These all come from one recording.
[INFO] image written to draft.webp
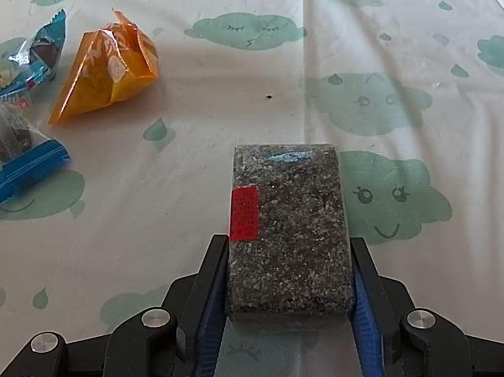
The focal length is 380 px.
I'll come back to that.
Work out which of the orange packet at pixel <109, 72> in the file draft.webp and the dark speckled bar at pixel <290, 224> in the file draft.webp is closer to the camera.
the dark speckled bar
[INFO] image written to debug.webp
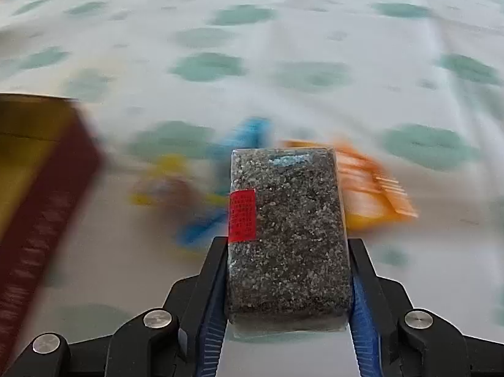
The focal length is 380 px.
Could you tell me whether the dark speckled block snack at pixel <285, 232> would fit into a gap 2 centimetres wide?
no
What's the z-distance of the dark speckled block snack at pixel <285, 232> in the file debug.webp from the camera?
~10.8 centimetres
